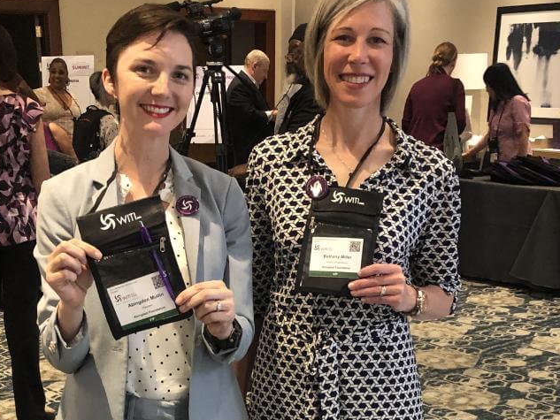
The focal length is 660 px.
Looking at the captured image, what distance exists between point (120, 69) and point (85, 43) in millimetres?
7574

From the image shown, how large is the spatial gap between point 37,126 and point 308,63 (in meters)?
1.51

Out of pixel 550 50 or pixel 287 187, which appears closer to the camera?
pixel 287 187

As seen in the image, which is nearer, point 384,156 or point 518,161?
point 384,156

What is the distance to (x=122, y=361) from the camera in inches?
43.3

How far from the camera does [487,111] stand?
7.25 meters

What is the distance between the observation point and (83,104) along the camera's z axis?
7.11 metres

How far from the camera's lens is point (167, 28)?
1123mm

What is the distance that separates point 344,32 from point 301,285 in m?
0.49

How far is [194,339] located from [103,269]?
22cm

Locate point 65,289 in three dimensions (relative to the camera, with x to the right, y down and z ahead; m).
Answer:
(-0.33, 0.12, 1.01)

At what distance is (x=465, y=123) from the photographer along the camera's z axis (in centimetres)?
619

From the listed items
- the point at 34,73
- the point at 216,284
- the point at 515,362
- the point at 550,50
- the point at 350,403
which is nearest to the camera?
the point at 216,284

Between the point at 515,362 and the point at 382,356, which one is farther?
the point at 515,362

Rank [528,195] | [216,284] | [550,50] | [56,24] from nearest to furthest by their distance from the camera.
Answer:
[216,284]
[528,195]
[550,50]
[56,24]

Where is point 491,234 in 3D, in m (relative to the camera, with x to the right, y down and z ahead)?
(1.54, 0.18, 4.91)

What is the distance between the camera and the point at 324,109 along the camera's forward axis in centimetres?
145

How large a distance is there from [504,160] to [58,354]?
4.82 metres

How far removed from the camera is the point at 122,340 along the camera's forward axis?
43.4 inches

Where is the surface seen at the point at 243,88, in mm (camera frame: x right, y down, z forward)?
(-263, -876, 4816)

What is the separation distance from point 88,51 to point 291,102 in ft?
20.2

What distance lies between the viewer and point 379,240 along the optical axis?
1275mm

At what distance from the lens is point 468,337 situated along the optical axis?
12.9 ft
